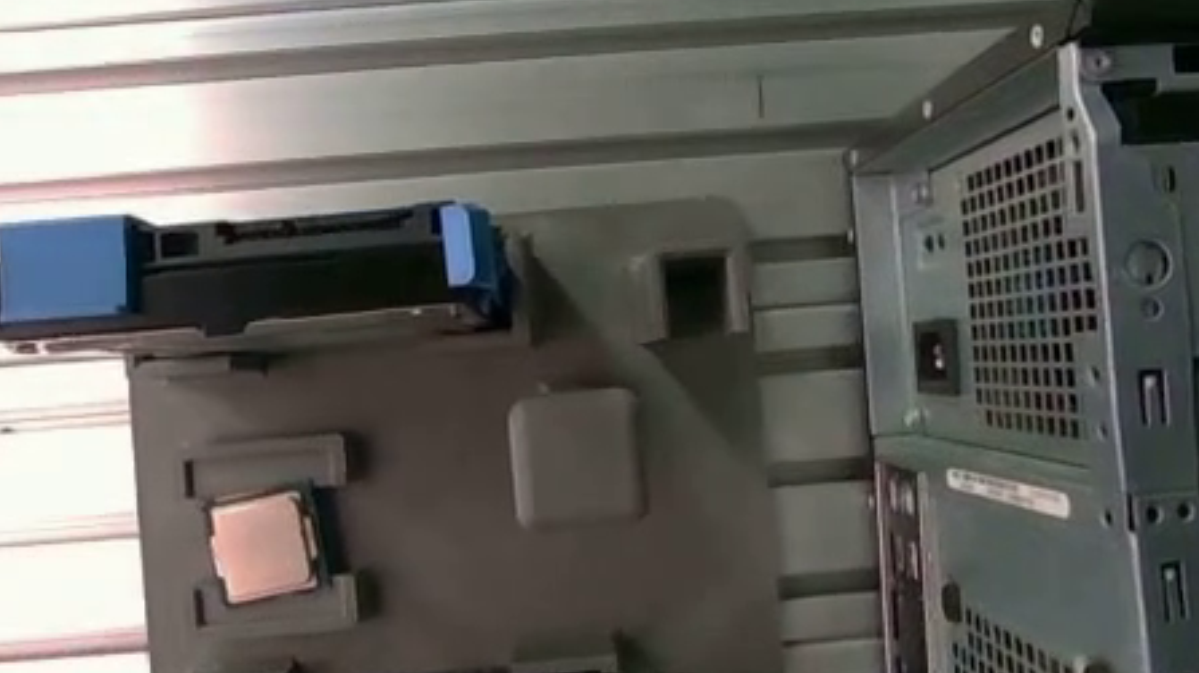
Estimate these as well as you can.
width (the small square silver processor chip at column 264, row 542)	3.4 cm
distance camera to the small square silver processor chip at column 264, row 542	35.3 cm
